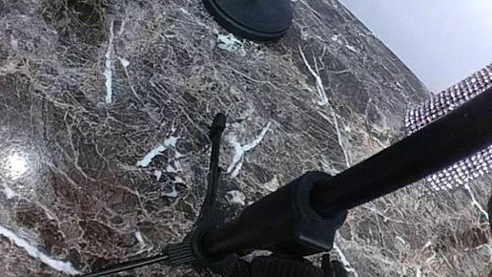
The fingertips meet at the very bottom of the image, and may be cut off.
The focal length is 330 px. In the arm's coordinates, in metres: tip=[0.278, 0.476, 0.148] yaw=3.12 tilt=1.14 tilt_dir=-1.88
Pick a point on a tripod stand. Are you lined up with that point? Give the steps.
Tripod stand: at (275, 224)
Where the gripper would land, going straight down: (286, 275)
Offset right in the picture ≈ -0.010 m
Offset up in the picture ≈ 0.014 m
Picture right, in the arm's axes = (cos(yaw), sin(yaw)) = (cos(3.12), sin(3.12)) = (-1.000, 0.022)
Picture up, in the arm's axes = (-sin(yaw), cos(yaw)) = (-0.022, -1.000)
Move = offset right * picture right + offset up * picture up = -0.010 * (-1.000, 0.022) + 0.014 * (-0.022, -1.000) = (0.010, -0.014) m
Goal = tip + move = (0.278, 0.476) + (0.010, -0.014) = (0.288, 0.462) m
Distance to move = sqrt(0.010^2 + (-0.014)^2) = 0.017 m
Lined up (within 0.02 m)? 0.017 < 0.02, so yes
